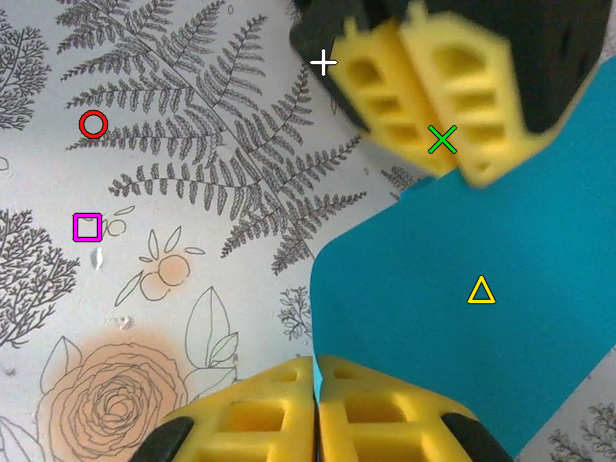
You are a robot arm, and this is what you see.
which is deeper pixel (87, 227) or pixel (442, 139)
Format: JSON {"answer": "pixel (87, 227)"}
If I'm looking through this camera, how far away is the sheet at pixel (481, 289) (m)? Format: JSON {"answer_m": 0.122}
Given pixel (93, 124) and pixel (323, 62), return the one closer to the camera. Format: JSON {"answer": "pixel (323, 62)"}
